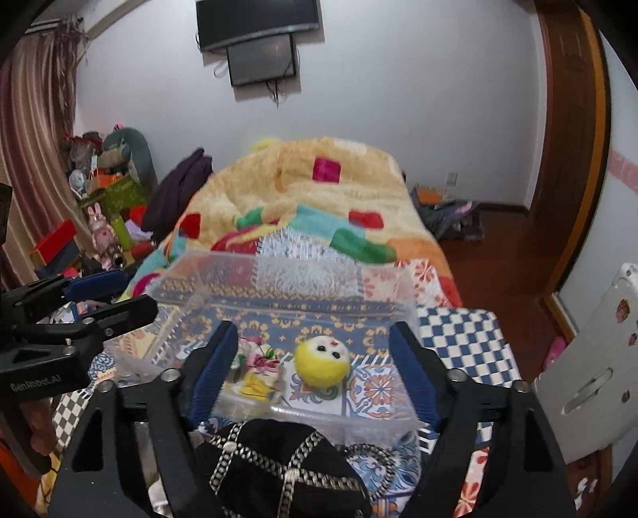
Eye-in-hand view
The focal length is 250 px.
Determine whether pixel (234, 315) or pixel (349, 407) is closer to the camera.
Pixel (349, 407).

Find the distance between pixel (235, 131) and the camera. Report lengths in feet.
4.6 ft.

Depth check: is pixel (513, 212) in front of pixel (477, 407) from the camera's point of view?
No.

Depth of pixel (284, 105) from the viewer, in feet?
4.2 ft.

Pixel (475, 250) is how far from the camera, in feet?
4.1 ft.

